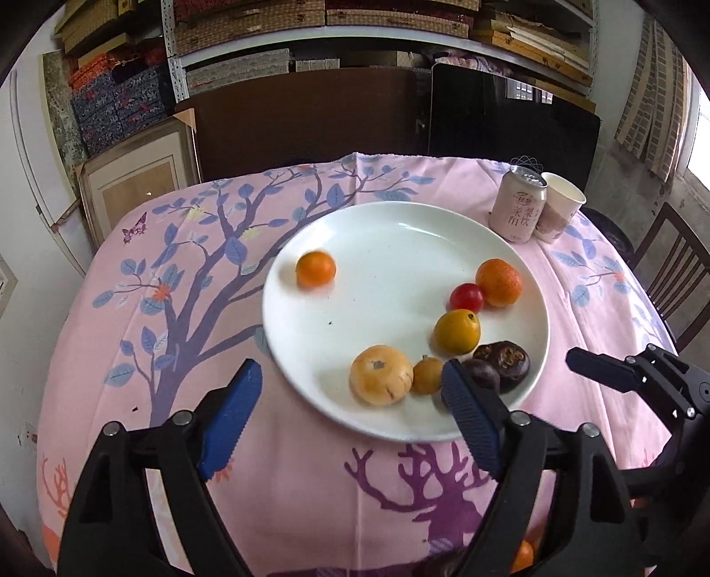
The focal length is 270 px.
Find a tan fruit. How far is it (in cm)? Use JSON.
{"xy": [380, 373], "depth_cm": 17.0}
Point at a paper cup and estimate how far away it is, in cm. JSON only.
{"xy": [566, 199], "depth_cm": 25.0}
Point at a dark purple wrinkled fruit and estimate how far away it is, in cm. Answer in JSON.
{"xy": [482, 371], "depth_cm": 15.7}
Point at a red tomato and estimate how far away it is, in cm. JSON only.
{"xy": [467, 297], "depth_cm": 21.8}
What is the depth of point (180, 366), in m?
0.208
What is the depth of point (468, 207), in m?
0.359
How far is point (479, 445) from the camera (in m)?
0.072
